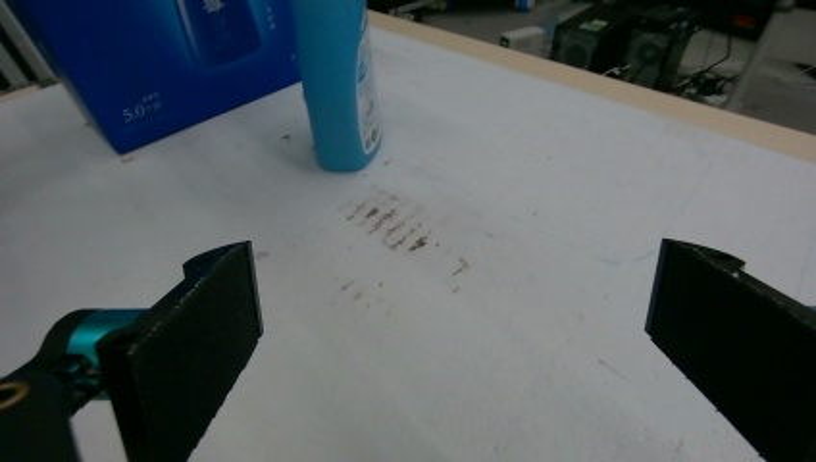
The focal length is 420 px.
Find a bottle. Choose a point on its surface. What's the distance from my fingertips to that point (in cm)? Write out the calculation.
Where the fingertips would meet: at (440, 254), depth ≈ 11.2 cm
Bottle: at (335, 81), depth ≈ 28.1 cm
Ahead = object depth - fingertip depth = 28.1 - 11.2 = 16.9 cm
Right of the fingertips ≈ -5.7 cm
Down from the fingertips ≈ -10.6 cm
Total distance = sqrt(ahead^2 + right^2 + down^2) = sqrt(16.9^2 + (-5.7)^2 + (-10.6)^2) = 20.7 cm
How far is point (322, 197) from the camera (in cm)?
31.2
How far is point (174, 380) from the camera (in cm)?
6.4
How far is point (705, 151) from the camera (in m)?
0.336
